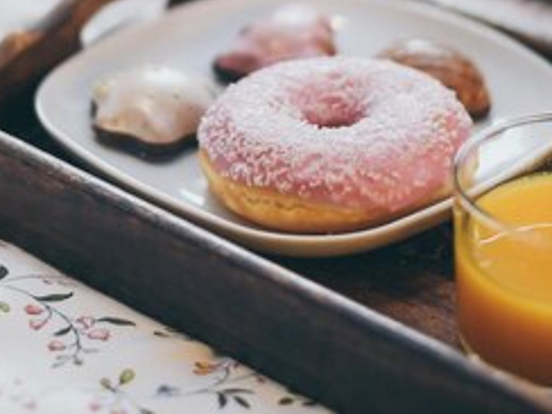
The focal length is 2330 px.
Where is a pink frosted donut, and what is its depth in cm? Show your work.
Position in the image: (331, 143)
Edges: (200, 154), (467, 132)
Span in pixels = √((467 - 200)² + (154 - 132)²) = 268 px
Actual span ≈ 8.5 cm
Distance from the camera = focal length × actual span / span in pixels = 2330 × 8.5 / 268 = 73.9 cm
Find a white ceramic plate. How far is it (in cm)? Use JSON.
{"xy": [354, 37], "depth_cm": 86.4}
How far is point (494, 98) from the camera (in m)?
0.82
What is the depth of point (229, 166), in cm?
73.7
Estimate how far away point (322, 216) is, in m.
0.73
